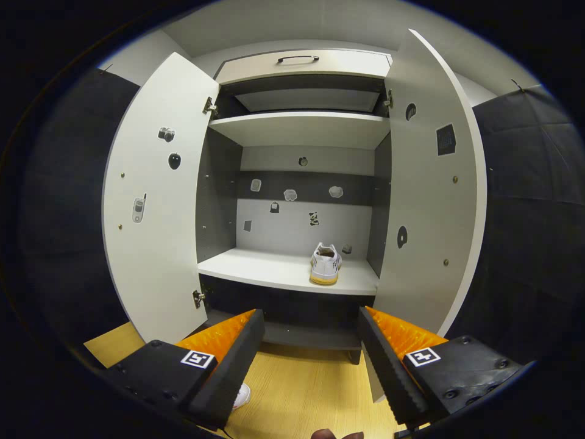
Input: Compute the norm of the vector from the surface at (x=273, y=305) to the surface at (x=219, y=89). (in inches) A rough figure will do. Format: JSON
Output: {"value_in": 32}
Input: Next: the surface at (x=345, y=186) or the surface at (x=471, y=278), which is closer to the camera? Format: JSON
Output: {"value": "surface at (x=471, y=278)"}
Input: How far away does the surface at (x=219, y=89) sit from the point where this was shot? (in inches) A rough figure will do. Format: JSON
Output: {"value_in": 16}
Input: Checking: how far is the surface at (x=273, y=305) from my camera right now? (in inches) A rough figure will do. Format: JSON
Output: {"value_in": 24}
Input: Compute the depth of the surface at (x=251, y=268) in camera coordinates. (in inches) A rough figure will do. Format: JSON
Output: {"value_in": 21}
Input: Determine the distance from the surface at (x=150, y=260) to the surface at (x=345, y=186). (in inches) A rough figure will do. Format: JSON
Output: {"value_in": 25}
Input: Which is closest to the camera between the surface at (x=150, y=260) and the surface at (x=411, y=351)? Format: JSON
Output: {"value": "surface at (x=411, y=351)"}
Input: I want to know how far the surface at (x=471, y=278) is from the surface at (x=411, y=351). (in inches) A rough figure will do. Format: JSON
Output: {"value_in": 5}
